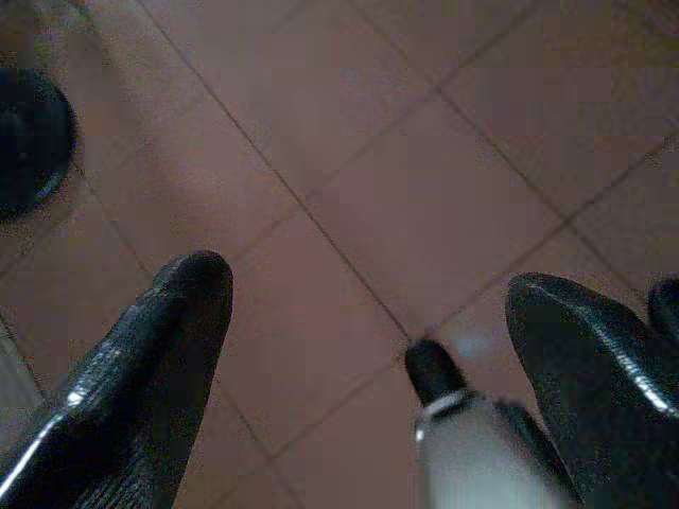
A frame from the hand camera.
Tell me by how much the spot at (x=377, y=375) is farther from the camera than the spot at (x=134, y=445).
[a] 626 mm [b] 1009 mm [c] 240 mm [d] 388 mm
a
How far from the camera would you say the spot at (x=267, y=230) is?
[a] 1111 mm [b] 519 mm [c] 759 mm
c
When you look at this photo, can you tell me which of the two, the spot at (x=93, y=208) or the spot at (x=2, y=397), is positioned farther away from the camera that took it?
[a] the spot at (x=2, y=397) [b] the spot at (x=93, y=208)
b
